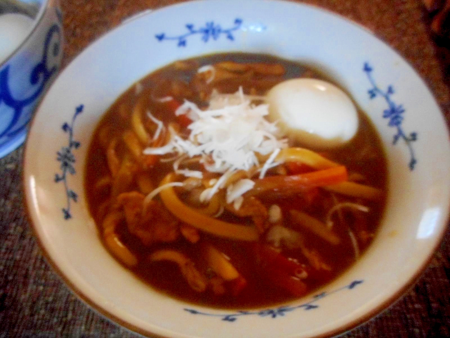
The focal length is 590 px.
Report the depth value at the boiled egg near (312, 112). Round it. Close to 12 inches.
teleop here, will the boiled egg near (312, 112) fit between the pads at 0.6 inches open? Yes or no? no
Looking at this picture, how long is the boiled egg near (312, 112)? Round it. I'd say 2 inches.
